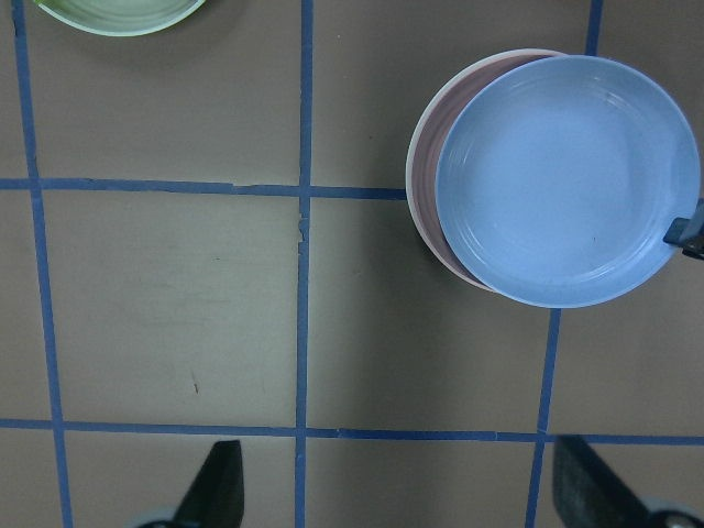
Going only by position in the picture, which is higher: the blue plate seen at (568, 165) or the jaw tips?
the blue plate seen at (568, 165)
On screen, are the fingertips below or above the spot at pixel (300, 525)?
above
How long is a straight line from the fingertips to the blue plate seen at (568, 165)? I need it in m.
0.340 m
